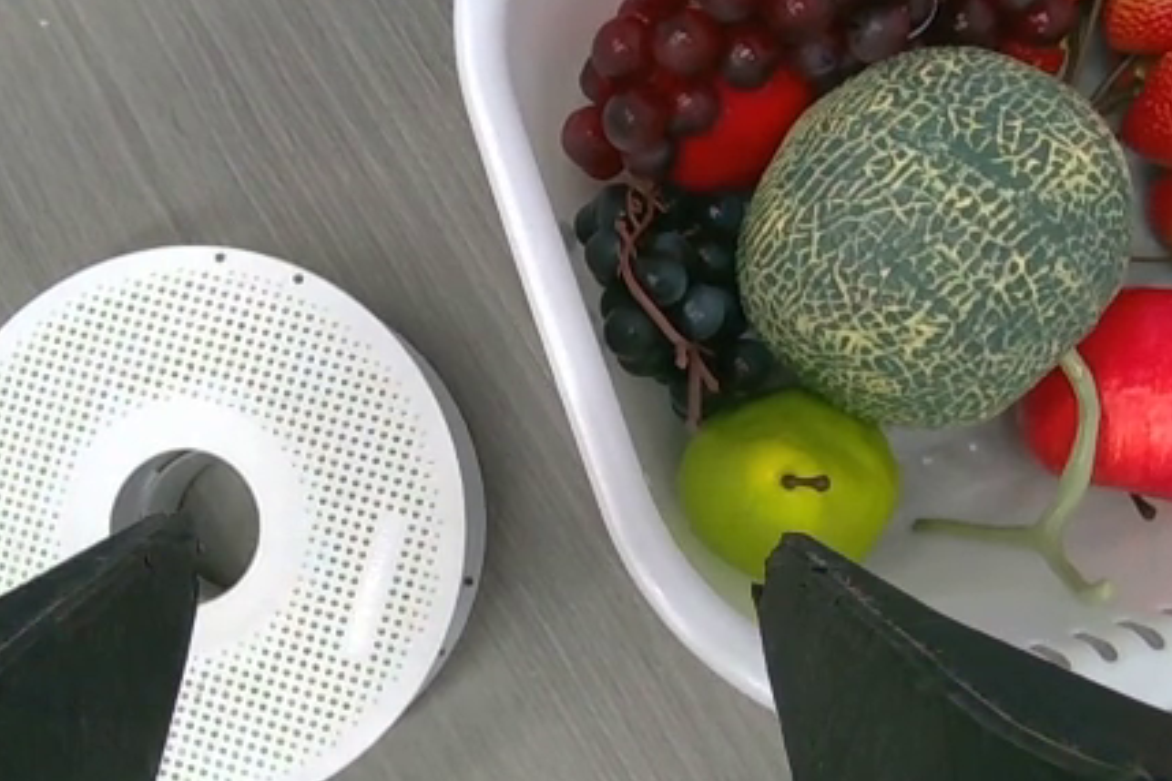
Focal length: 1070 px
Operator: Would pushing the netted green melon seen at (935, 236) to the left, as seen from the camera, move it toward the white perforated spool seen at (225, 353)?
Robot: yes
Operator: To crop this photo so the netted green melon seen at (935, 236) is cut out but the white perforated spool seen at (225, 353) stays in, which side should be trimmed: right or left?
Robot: right
